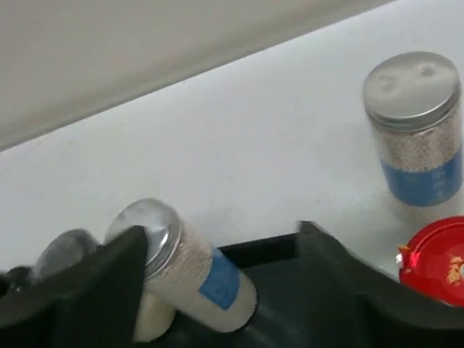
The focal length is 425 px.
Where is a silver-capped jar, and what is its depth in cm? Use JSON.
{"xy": [414, 132], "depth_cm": 26.4}
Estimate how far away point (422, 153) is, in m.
0.28
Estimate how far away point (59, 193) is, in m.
0.62
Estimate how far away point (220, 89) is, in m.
0.59
